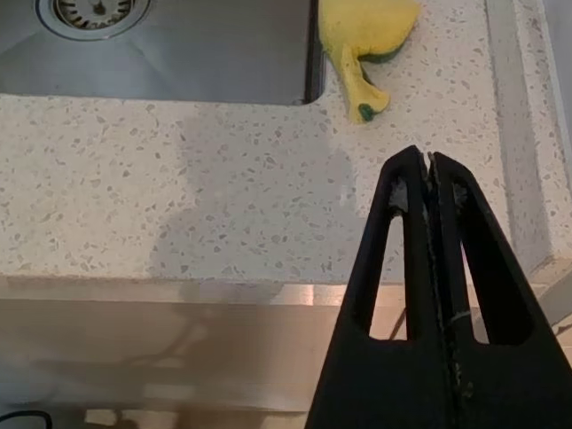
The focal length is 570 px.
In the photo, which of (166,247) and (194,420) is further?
(194,420)

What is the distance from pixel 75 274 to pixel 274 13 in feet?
1.358

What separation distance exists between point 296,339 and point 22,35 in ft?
1.474

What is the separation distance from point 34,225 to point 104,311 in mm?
67

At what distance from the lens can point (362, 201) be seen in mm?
302

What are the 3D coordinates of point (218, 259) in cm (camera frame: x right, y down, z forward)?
(-3.3, 2.2, 29.8)

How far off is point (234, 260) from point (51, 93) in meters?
0.386

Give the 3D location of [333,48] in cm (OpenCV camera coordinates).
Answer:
(2.5, -8.9, 30.0)

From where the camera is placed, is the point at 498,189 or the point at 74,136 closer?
the point at 498,189

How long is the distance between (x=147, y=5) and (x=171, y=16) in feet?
0.098

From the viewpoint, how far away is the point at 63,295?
0.321m

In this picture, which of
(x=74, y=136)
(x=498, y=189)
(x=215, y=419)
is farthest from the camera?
(x=215, y=419)

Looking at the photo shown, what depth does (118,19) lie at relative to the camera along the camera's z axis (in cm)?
62.5

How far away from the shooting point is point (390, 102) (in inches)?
12.10

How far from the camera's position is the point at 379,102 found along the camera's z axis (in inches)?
11.66

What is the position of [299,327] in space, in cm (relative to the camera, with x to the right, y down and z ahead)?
(0.9, 7.0, 36.0)

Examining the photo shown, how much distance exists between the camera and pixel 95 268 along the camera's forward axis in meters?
0.301

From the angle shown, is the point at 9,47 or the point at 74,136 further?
the point at 9,47

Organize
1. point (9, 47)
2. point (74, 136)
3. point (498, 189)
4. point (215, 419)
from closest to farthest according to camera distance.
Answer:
point (498, 189), point (74, 136), point (9, 47), point (215, 419)

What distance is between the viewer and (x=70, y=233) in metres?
0.308

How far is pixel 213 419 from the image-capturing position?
105.7 centimetres

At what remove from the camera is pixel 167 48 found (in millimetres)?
607

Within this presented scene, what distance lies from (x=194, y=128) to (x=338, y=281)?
4.73 inches
